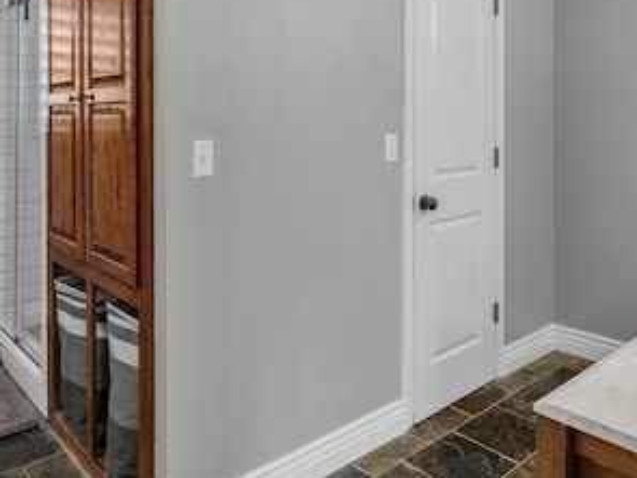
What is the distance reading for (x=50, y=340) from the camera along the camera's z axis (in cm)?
270

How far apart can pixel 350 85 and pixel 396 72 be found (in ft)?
0.88

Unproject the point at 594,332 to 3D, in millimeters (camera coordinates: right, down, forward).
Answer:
(1475, 478, 3421)

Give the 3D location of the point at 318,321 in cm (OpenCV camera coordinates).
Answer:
(0, 29, 235)

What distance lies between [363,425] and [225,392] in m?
0.71

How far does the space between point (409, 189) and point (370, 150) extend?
29 cm

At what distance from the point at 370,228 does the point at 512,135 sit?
1146 millimetres

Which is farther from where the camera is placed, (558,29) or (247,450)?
(558,29)

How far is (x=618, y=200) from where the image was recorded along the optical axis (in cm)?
319

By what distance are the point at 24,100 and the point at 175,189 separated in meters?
1.70

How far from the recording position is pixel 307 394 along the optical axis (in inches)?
92.5

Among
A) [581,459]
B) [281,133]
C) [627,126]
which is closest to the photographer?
[581,459]

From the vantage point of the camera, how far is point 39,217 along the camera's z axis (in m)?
2.92

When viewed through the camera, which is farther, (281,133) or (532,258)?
(532,258)

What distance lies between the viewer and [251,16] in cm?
197

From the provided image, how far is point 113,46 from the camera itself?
1990 mm

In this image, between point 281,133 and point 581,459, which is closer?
point 581,459

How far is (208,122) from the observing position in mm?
1913

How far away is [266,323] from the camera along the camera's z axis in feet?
7.15

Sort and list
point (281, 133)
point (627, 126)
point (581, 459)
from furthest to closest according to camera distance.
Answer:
point (627, 126) → point (281, 133) → point (581, 459)

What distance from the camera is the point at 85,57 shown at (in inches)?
86.1

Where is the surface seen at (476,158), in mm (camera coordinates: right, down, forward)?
(751, -388, 2948)

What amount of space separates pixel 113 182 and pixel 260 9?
745 millimetres
